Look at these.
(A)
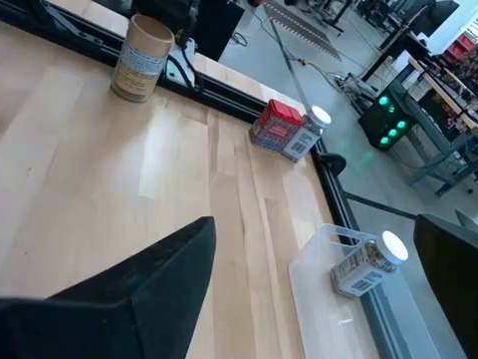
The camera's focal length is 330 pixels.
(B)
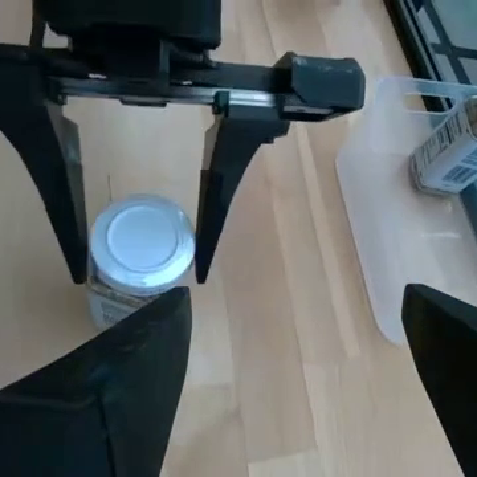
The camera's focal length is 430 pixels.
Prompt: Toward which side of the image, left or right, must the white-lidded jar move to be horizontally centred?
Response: right

